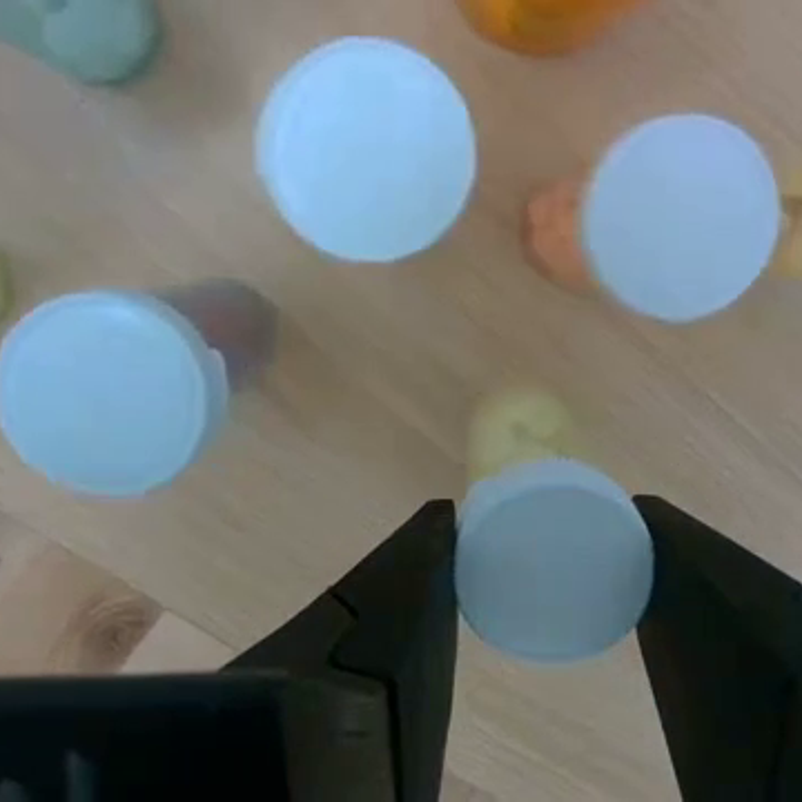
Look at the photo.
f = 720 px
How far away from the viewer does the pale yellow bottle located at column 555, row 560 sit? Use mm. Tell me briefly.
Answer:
90 mm or so.
